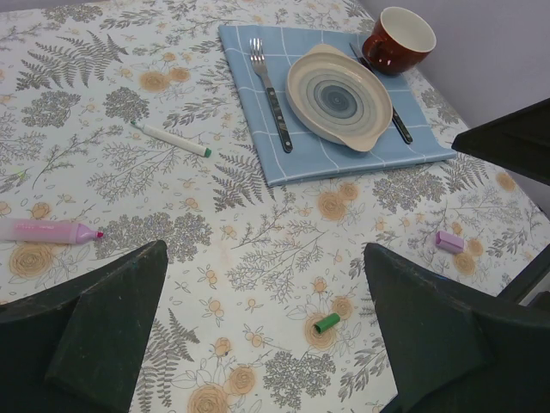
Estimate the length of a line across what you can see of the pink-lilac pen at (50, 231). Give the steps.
Real span ≈ 2.2 cm
Endpoints: (50, 241), (51, 221)
Span in pixels = √((51 - 50)² + (241 - 221)²) = 20 px
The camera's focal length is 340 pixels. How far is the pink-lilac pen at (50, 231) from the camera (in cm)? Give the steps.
Depth = focal length × real span / span in pixels = 340 × 2.2 / 20 = 37.4 cm
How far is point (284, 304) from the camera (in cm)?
40.1
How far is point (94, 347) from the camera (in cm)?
8.9
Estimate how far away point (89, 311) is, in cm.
8.7
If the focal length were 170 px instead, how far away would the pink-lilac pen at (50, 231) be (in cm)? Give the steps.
Depth = focal length × real span / span in pixels = 170 × 2.2 / 20 = 18.7 cm
